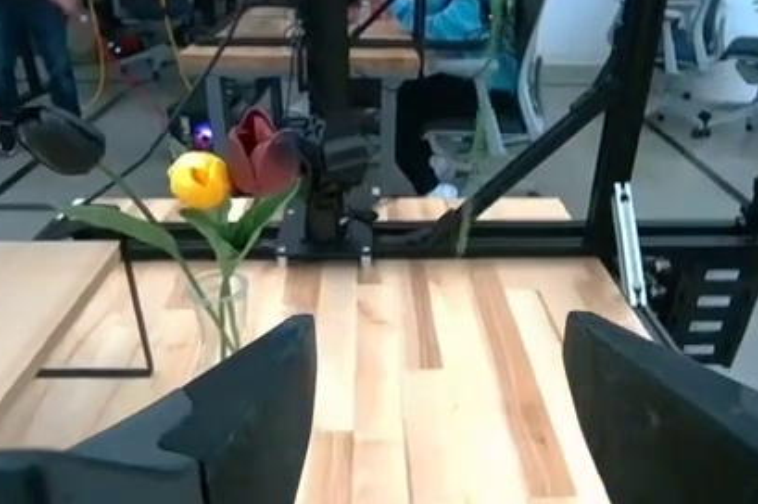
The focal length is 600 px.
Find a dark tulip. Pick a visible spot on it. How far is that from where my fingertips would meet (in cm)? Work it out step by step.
Where the fingertips would meet: at (446, 340), depth ≈ 11.0 cm
Dark tulip: at (60, 138), depth ≈ 31.9 cm
Ahead = object depth − fingertip depth = 31.9 − 11.0 = 20.9 cm
Right of the fingertips ≈ -18.7 cm
Down from the fingertips ≈ -7.1 cm
Total distance = √(ahead² + right² + down²) = √(20.9² + (-18.7)² + (-7.1)²) = 28.9 cm
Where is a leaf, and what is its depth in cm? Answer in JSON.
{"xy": [104, 217], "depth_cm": 36.5}
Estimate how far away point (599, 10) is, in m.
3.935
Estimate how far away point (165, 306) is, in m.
0.687
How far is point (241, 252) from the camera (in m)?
0.397
